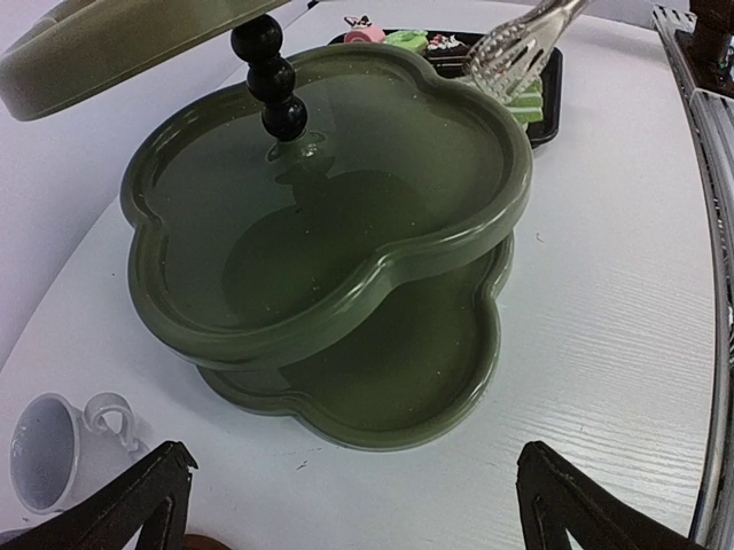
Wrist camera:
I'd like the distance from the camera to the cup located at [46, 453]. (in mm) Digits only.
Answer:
210
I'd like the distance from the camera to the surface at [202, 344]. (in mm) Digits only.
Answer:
143
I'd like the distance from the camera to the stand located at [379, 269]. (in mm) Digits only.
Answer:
148
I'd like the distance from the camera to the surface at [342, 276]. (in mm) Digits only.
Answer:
161
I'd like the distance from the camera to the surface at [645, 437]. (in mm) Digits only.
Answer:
198
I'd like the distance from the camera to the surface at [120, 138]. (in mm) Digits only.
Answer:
485
